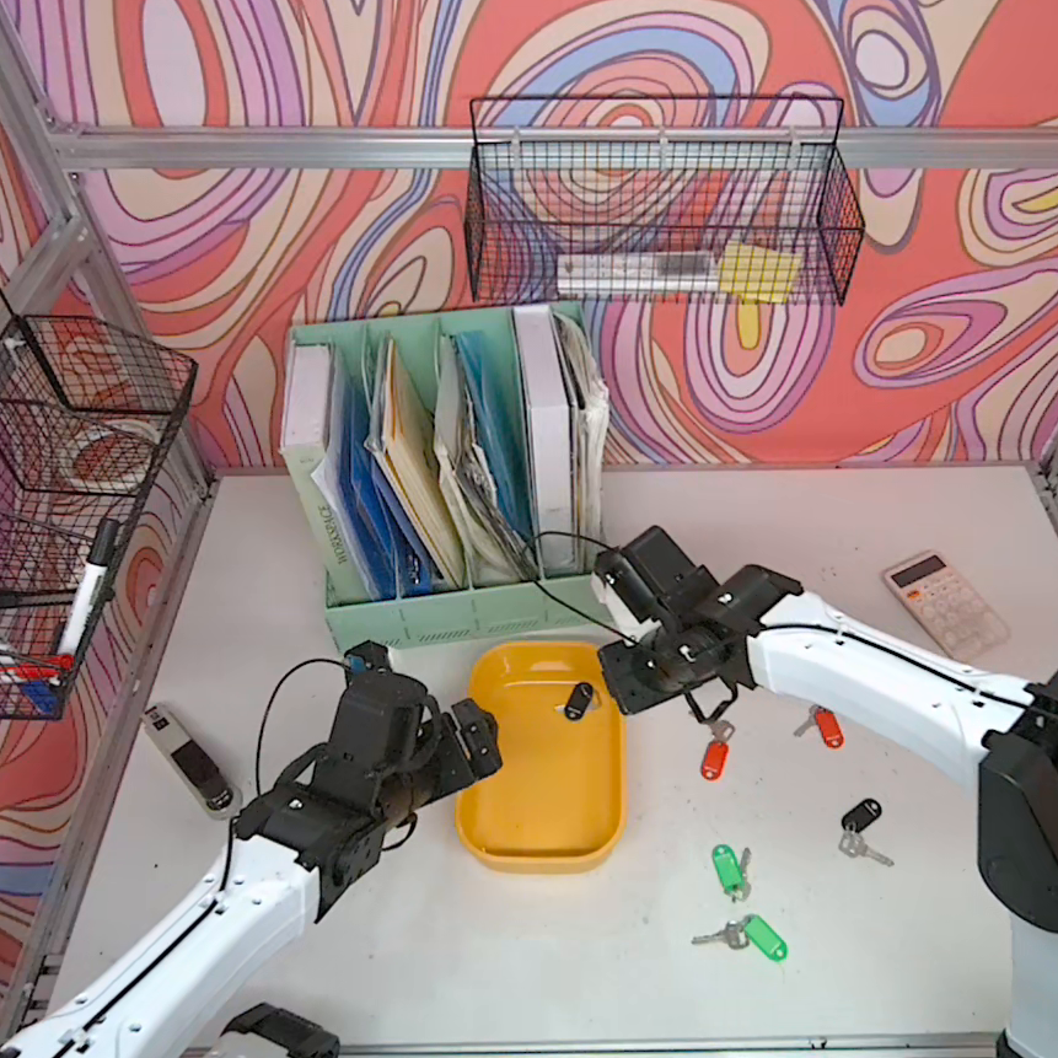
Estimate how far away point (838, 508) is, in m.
1.240
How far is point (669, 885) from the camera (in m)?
0.885
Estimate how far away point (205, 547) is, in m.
1.164
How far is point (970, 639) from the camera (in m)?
1.045
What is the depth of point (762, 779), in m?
0.945
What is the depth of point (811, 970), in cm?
82.8
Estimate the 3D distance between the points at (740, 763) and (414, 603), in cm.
39.3
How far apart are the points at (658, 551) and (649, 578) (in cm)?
2.4
